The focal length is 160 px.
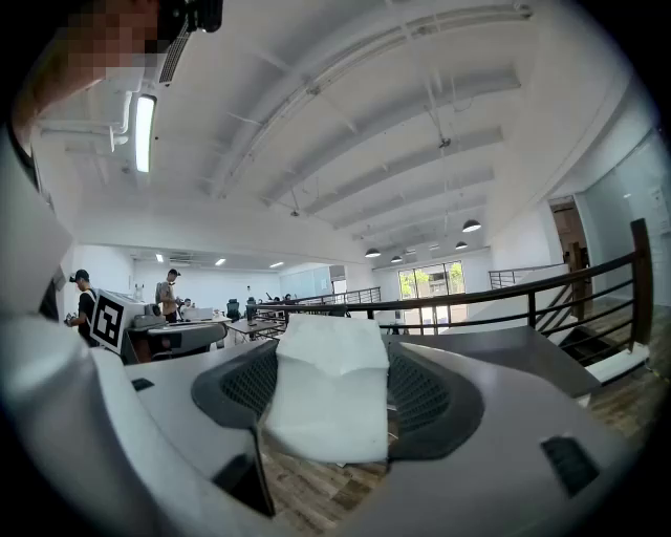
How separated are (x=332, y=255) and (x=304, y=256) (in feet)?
4.68

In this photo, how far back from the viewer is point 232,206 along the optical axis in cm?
341.0

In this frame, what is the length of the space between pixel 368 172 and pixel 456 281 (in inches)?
260.09

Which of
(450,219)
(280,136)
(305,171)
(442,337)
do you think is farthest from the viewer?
(450,219)

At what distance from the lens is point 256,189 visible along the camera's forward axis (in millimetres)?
3584

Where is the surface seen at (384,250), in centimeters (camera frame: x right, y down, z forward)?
(264.1, -102.0, 823.3)

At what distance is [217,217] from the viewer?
3110 millimetres

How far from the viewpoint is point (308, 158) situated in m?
2.92

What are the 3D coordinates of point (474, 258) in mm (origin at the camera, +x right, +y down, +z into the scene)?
(6665, -511, 6139)

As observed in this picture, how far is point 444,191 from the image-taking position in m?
4.06

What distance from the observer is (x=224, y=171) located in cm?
239.1

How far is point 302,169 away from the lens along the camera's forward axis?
317.1cm

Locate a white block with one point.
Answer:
(326, 414)

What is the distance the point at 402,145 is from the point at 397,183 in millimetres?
1374

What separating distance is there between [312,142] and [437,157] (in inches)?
110.18

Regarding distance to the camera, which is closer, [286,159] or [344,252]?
[286,159]

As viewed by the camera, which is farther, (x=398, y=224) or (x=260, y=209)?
(x=398, y=224)

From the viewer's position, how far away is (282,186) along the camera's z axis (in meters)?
3.61
